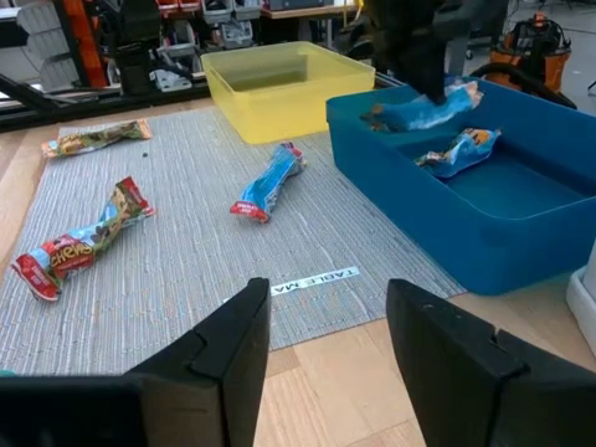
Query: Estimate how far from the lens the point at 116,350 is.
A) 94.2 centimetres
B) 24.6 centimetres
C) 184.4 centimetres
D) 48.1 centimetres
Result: B)
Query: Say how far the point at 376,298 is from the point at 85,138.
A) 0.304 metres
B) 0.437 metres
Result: B)
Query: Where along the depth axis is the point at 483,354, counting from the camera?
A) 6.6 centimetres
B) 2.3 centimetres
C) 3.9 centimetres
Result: A)
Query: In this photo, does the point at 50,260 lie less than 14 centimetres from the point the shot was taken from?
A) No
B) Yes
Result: A)
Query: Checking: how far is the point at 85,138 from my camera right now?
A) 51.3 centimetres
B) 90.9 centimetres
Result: A)
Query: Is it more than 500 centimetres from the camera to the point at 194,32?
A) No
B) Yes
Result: A)
